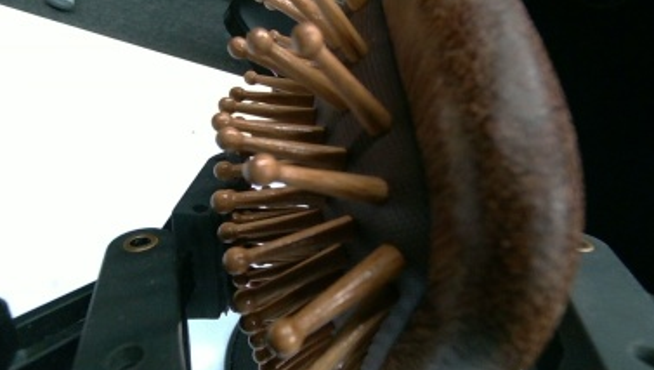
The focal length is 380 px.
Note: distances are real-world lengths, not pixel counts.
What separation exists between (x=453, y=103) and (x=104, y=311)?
0.07 meters

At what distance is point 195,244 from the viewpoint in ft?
0.29

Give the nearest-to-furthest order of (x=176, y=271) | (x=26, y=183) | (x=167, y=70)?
1. (x=176, y=271)
2. (x=26, y=183)
3. (x=167, y=70)

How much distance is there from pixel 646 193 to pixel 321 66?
1177 mm

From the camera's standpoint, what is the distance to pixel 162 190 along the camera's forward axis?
0.765 ft

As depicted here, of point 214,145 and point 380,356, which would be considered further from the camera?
point 214,145

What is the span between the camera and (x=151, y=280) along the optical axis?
0.231 feet

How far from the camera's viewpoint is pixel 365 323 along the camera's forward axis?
0.07 metres

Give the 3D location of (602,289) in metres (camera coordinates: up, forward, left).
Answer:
(-0.019, 0.069, -0.049)

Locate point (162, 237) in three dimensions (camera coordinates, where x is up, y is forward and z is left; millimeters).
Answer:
(-12, 85, 38)

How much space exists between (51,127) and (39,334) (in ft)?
0.61

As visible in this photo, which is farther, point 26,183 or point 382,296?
point 26,183

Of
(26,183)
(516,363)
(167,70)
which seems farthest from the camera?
(167,70)

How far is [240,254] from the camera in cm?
7.5

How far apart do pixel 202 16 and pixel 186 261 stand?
1558mm

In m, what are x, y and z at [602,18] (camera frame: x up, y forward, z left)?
(0.451, 1.033, -0.745)

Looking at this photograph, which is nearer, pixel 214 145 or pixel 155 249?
pixel 155 249

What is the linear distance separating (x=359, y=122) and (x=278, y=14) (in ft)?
3.01

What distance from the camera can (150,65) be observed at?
30.5cm

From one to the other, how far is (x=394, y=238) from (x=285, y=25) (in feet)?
2.98

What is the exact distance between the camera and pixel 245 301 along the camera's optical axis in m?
0.08

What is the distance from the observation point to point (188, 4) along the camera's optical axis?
4.595 feet

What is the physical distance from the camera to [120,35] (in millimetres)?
1131
